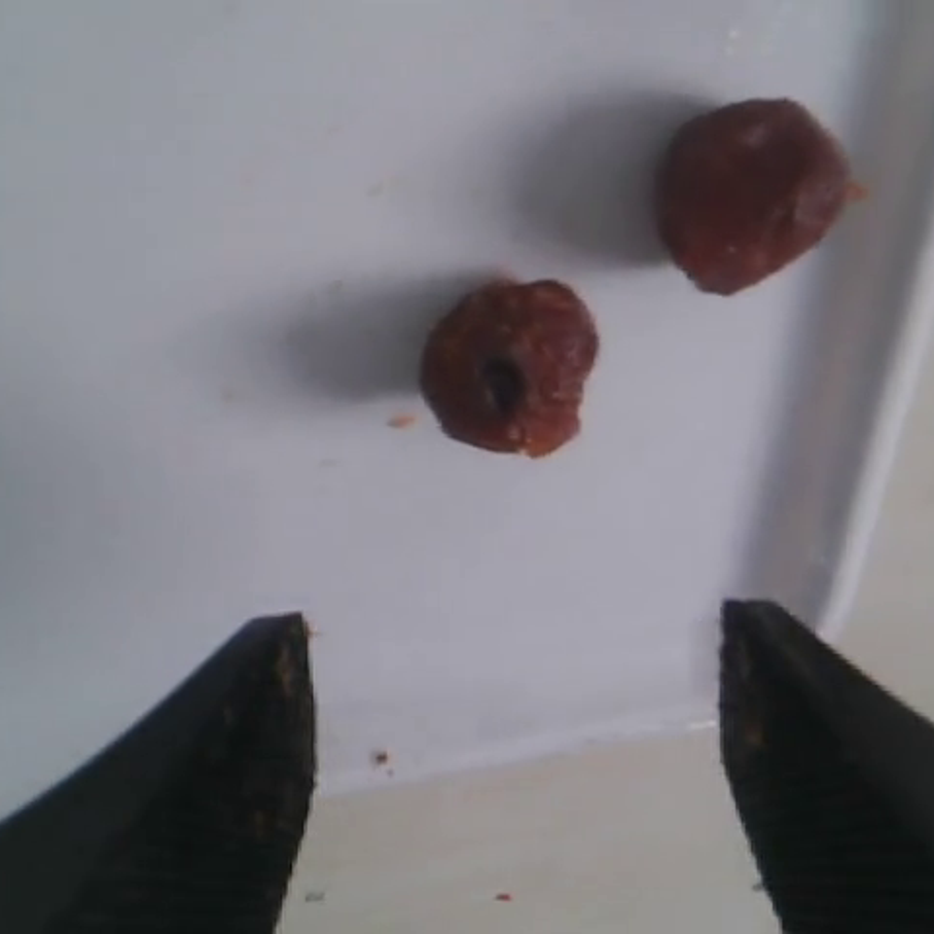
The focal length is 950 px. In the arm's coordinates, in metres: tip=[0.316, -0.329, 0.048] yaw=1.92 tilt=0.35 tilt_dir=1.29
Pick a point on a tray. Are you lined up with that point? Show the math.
Tray: pixel (181, 232)
Where the gripper would land: (420, 449)
Offset right in the picture ≈ -0.032 m
Offset up in the picture ≈ 0.041 m
Picture right, in the arm's axes = (cos(yaw), sin(yaw)) = (cos(1.92), sin(1.92)) = (-0.342, 0.940)
Picture up, in the arm's axes = (-sin(yaw), cos(yaw)) = (-0.940, -0.342)
Move = offset right × picture right + offset up × picture up = -0.032 × (-0.342, 0.940) + 0.041 × (-0.940, -0.342) = (-0.028, -0.044) m
New position = tip + move = (0.316, -0.329) + (-0.028, -0.044) = (0.288, -0.373) m
Distance to move = √((-0.028)² + (-0.044)²) = 0.052 m
Lined up (within 0.02 m)? 0.052 ≥ 0.02, so no
